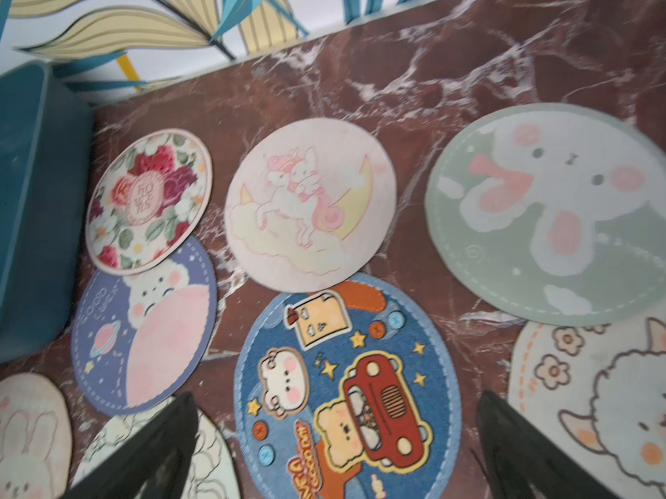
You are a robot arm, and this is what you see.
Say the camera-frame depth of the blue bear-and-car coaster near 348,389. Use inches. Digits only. 8.9
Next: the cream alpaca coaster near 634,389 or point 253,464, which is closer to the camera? cream alpaca coaster near 634,389
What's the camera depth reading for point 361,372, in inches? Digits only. 8.9
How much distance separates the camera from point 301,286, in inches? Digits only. 10.1
